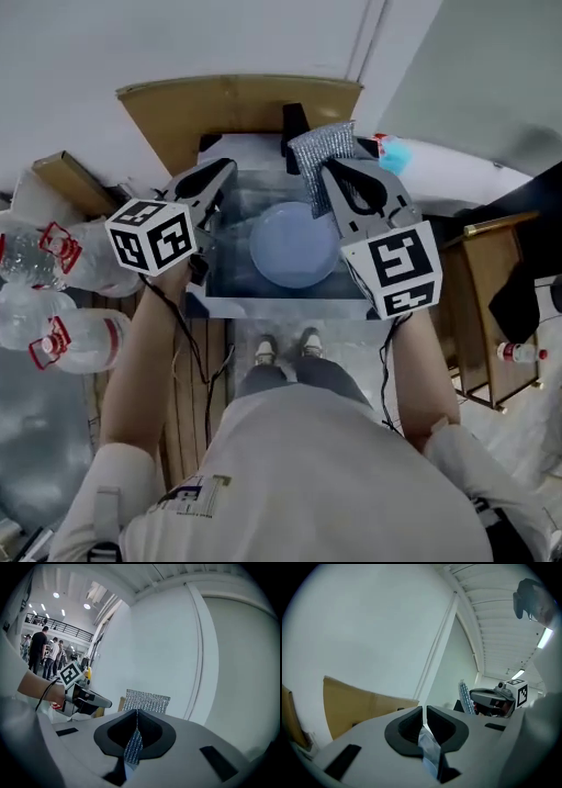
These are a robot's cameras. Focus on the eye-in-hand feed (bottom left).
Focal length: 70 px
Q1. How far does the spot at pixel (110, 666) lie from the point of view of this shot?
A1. 0.94m

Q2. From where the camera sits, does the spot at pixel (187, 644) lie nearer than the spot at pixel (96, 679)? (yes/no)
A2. yes

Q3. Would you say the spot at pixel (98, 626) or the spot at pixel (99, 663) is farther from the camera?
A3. the spot at pixel (98, 626)

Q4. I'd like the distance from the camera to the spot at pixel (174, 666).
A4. 0.41m

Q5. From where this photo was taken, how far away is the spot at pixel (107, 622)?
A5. 3.03m

